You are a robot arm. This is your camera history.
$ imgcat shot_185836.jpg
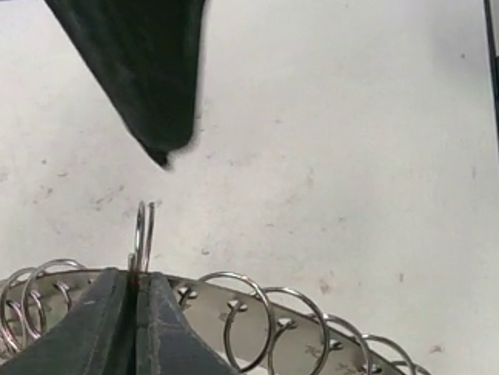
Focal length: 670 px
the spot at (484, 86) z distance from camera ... 509 mm
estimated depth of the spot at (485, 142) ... 465 mm
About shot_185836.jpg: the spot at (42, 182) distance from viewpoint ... 513 mm
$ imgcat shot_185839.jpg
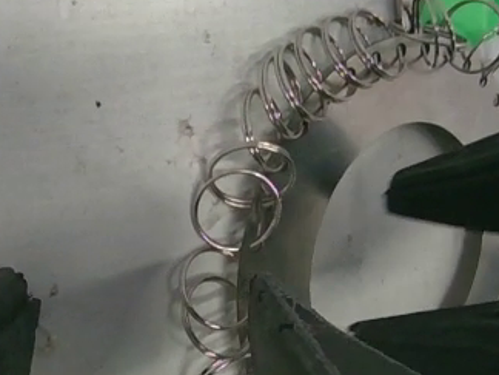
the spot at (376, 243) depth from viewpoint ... 226 mm
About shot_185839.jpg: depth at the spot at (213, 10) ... 169 mm
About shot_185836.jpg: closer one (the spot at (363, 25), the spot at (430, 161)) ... The spot at (430, 161)
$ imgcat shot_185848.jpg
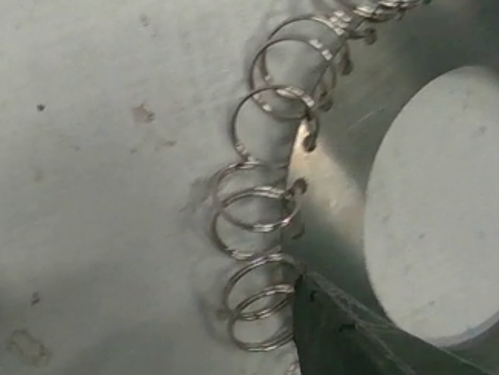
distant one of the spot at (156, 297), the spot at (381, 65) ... The spot at (381, 65)
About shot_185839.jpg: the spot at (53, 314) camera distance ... 154 mm
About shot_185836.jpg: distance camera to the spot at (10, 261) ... 451 mm
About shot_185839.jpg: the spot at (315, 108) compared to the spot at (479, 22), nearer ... The spot at (315, 108)
